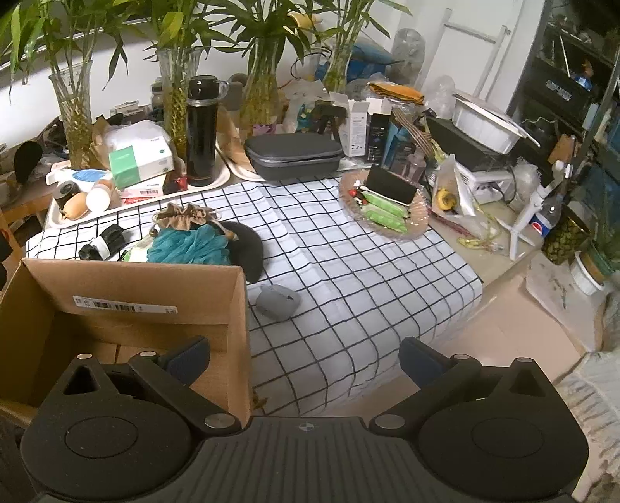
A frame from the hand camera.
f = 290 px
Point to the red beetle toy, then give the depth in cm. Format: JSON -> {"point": null, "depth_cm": null}
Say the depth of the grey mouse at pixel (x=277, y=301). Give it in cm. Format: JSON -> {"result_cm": 41.8}
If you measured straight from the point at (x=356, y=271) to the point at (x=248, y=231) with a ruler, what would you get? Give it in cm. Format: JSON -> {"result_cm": 19.8}
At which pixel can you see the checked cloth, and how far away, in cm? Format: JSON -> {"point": [348, 263], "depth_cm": 51.8}
